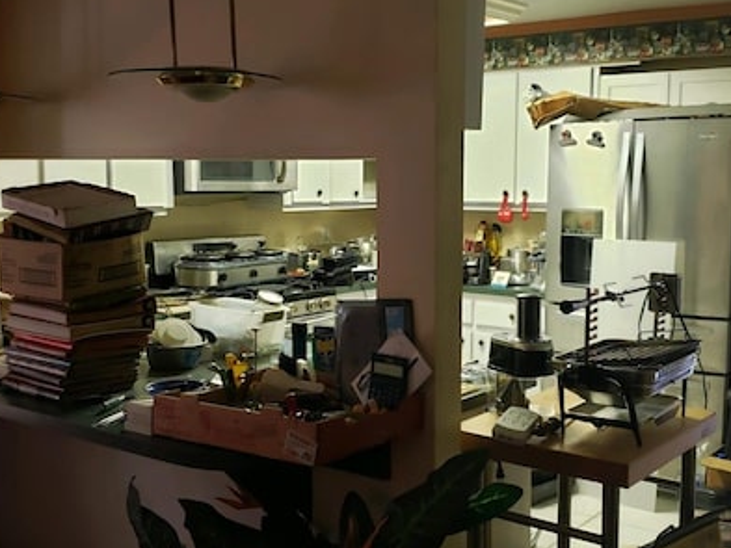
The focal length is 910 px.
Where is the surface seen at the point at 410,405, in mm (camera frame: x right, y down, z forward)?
(101, 298, 2061)

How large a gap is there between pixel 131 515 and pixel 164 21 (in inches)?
50.9

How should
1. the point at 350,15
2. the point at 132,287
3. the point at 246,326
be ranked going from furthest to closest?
the point at 246,326 → the point at 132,287 → the point at 350,15

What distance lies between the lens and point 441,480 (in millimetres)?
1827

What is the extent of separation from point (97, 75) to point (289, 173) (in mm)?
2244

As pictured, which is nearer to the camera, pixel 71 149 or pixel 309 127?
pixel 309 127

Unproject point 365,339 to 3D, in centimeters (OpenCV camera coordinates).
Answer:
(0, 15, 215)

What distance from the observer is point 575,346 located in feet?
14.7

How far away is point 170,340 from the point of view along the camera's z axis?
2.78m

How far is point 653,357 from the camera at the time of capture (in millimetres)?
2344

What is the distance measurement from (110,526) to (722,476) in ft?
8.47

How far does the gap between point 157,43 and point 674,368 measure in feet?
5.37

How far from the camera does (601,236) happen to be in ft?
14.4

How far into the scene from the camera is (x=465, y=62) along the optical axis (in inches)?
81.9

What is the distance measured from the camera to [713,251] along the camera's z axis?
406 cm

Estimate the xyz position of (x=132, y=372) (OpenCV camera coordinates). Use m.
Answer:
(-0.64, 0.27, 2.57)

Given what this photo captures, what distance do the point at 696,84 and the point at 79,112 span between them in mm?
2997

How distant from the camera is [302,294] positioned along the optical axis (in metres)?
4.65

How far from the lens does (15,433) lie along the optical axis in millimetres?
3137

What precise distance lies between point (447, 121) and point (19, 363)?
1.34 metres

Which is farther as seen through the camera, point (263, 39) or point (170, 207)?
point (170, 207)

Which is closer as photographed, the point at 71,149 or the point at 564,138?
the point at 71,149

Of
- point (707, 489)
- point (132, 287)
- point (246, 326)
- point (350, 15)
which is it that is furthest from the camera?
point (707, 489)
